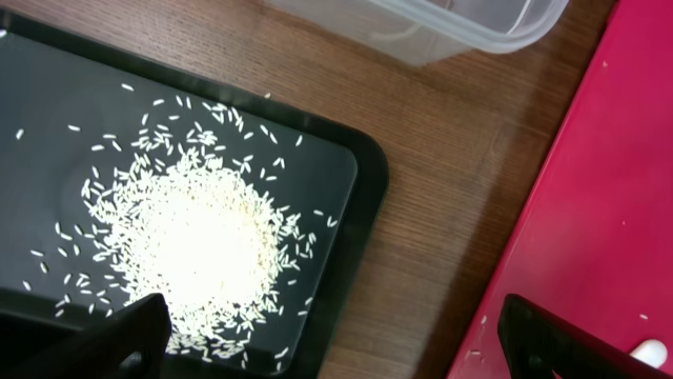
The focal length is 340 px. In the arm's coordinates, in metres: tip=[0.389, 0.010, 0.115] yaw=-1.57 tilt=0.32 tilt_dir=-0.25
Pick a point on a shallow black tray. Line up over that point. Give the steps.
Shallow black tray: at (363, 191)
Where the gripper would land: (319, 215)
Gap right in the image ≈ 0.027 m
Gap up in the image ≈ 0.016 m
Image right, in the arm's axes = (cos(yaw), sin(yaw)) = (cos(-1.57), sin(-1.57)) = (0.001, -1.000)
Image up, in the arm's axes = (-sin(yaw), cos(yaw)) = (1.000, 0.001)
Move = gap right × image right + gap up × image up = 0.027 × (0.001, -1.000) + 0.016 × (1.000, 0.001) = (0.016, -0.027) m
New position = tip + move = (0.389, 0.010) + (0.016, -0.027) = (0.405, -0.017) m
Length of the move = √(0.016² + (-0.027)²) = 0.031 m
Lined up before moving (within 0.02 m)? 0.031 ≥ 0.02, so no
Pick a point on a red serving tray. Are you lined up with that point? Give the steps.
Red serving tray: at (587, 261)
Where the gripper would land: (319, 215)
Gap right in the image ≈ 0.192 m
Gap up in the image ≈ -0.036 m
Image right, in the arm's axes = (cos(yaw), sin(yaw)) = (cos(-1.57), sin(-1.57)) = (0.001, -1.000)
Image up, in the arm's axes = (-sin(yaw), cos(yaw)) = (1.000, 0.001)
Move = gap right × image right + gap up × image up = 0.192 × (0.001, -1.000) + (-0.036) × (1.000, 0.001) = (-0.036, -0.192) m
New position = tip + move = (0.389, 0.010) + (-0.036, -0.192) = (0.353, -0.182) m
Length of the move = √((-0.036)² + (-0.192)²) = 0.195 m
Lined up (within 0.02 m)? 0.195 ≥ 0.02, so no
